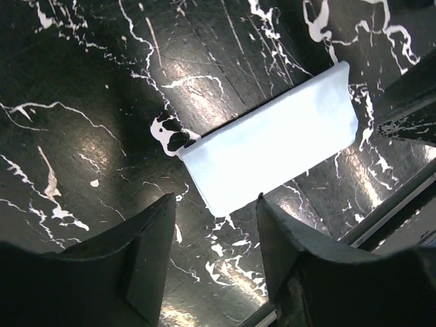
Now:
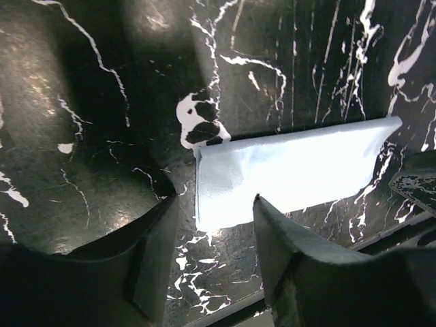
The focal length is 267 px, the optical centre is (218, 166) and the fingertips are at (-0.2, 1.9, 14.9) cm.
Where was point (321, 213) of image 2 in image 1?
[328, 171]
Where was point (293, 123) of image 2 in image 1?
[246, 106]
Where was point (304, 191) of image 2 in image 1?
[293, 156]
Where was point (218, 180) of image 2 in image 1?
[207, 172]
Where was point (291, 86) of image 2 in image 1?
[226, 82]
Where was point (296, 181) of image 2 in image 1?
[279, 150]
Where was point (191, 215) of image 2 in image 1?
[203, 206]
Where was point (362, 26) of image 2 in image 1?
[257, 16]
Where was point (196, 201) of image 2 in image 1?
[201, 193]
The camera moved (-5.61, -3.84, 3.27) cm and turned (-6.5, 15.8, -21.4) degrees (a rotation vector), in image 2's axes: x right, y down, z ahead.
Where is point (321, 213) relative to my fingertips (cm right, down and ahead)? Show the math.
Match in image 1: (328, 171)
Lens distortion: small
Without the rotation = (328, 171) rotated by (6.5, -15.8, 21.4) degrees = (247, 166)
Shift in x = 247 - 321 = -74 px
Pixels from centre = 247 - 218 = 29 px
Depth = (focal length · move right - pixels from centre · move ahead) / shift = (267 · (-5.61) - 29 · 3.27) / (-74) = (-1497.87 - 94.83) / (-74) = -1592.7 / (-74) = 21.5 cm
Right of the camera = (x - centre x) · depth / focal length = (321 - 218) · 21.5 / 267 = 8.3 cm
Down from the camera = (y - centre y) · depth / focal length = (213 - 166) · 21.5 / 267 = 3.8 cm
Offset = (right, down, depth) - fingertips = (8.3, 3.8, 21.5) - (-0.2, 1.9, 14.9) = (8.5, 1.9, 6.6) cm
Between the fingers? no
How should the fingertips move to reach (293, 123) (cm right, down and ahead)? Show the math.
Match in image 1: (246, 106)
Lens distortion: small
Without the rotation = (246, 106) rotated by (6.5, -15.8, 21.4) degrees = (200, 75)
Shift in x = 200 - 293 = -93 px
Pixels from centre = 200 - 218 = -18 px
Depth = (focal length · move right - pixels from centre · move ahead) / shift = (267 · (-5.61) - (-18) · 3.27) / (-93) = (-1497.87 - (-58.86)) / (-93) = -1439.01 / (-93) = 15.5 cm
Right of the camera = (x - centre x) · depth / focal length = (293 - 218) · 15.5 / 267 = 4.4 cm
Down from the camera = (y - centre y) · depth / focal length = (123 - 166) · 15.5 / 267 = -2.5 cm
Offset = (right, down, depth) - fingertips = (4.4, -2.5, 15.5) - (-0.2, 1.9, 14.9) = (4.6, -4.4, 0.6) cm
Between the fingers? no
